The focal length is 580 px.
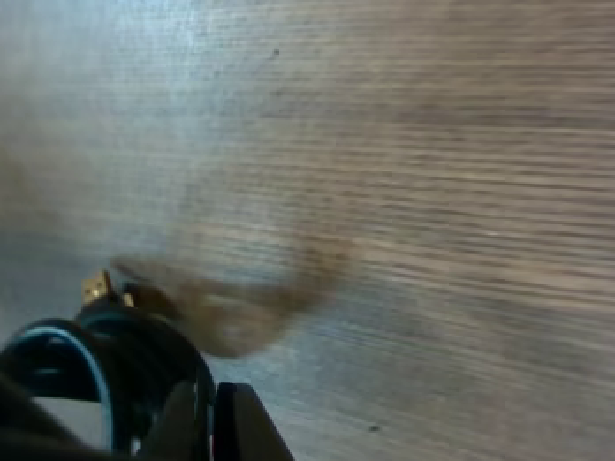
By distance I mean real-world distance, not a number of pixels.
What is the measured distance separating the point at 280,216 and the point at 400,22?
7.2cm

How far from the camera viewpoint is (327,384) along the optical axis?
0.214 meters

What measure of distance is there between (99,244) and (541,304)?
0.160 m

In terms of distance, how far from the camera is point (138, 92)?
19.4 centimetres

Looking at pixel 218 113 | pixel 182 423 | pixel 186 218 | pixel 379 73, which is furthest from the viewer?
pixel 186 218

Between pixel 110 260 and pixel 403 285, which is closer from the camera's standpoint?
pixel 403 285

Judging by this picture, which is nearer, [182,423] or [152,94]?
[182,423]

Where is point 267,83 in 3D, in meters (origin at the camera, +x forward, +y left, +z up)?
(0.177, 0.013, 0.046)

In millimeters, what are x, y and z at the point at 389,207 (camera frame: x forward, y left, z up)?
(180, -24, 7)

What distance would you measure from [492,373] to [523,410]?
0.58 inches

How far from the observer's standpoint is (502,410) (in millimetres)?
194

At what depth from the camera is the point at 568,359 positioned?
0.180m

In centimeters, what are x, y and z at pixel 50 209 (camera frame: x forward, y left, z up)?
(23.0, 10.9, 0.9)

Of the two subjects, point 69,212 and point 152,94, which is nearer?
point 152,94

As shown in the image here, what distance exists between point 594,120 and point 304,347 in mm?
116

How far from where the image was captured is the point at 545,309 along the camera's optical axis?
0.580 feet

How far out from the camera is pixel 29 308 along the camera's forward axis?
0.259 meters

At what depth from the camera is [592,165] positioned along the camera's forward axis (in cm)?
15.8

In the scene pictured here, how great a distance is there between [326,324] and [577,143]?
95mm

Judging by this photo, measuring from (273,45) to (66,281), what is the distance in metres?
0.144

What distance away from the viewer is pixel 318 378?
8.45 inches

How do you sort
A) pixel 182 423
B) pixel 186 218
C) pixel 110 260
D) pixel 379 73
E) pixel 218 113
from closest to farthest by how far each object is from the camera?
pixel 182 423 → pixel 379 73 → pixel 218 113 → pixel 186 218 → pixel 110 260

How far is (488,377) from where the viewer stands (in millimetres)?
191
